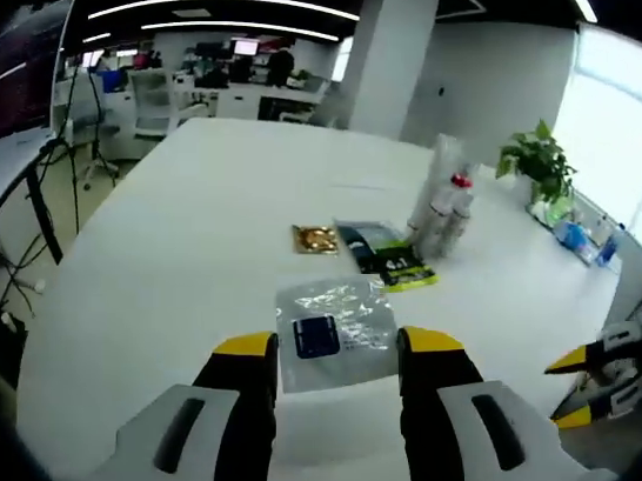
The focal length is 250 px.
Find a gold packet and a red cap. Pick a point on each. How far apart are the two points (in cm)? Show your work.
Gold packet: at (315, 239), depth ≈ 35.9 cm
Red cap: at (461, 181), depth ≈ 35.8 cm
Difference across the image ≈ 24.4 cm
Depth difference = 35.9 - 35.8 = 0.1 cm
Total distance = √(difference across the image² + depth difference²) = √(24.4² + 0.1²) = 24.4 cm
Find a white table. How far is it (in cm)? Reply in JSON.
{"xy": [192, 240], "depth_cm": 29.3}
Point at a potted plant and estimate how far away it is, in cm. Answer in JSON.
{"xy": [539, 166], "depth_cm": 75.2}
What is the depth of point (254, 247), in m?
0.314
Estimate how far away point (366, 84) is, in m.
2.487
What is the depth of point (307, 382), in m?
0.104
